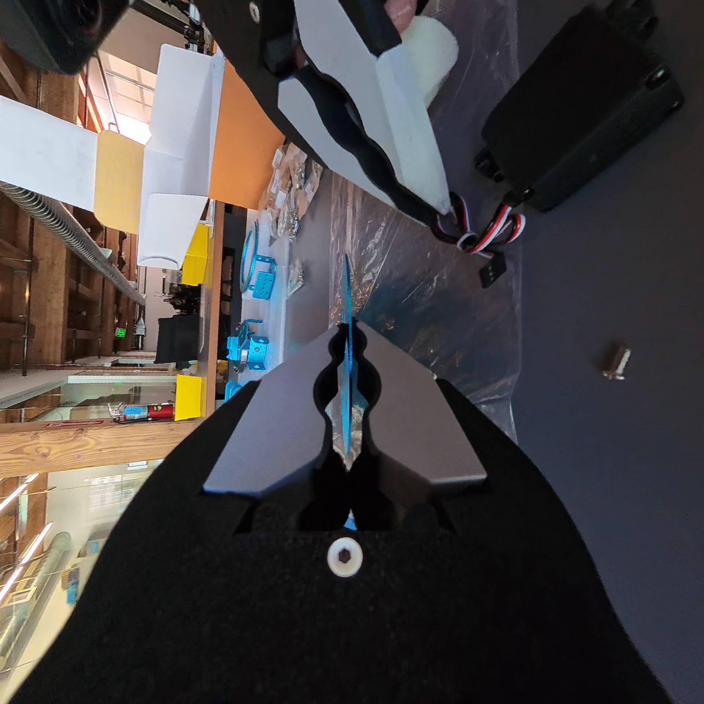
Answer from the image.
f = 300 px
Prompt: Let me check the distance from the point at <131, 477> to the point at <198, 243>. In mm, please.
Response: 3714 mm

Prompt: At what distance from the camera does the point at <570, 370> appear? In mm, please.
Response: 104 mm

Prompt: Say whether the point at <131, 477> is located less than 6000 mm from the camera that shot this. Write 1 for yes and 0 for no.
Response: 1

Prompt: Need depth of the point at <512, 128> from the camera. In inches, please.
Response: 4.1 in

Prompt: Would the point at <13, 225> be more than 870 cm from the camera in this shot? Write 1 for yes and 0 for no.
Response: 0

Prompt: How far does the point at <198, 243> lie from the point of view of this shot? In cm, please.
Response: 141.4 cm

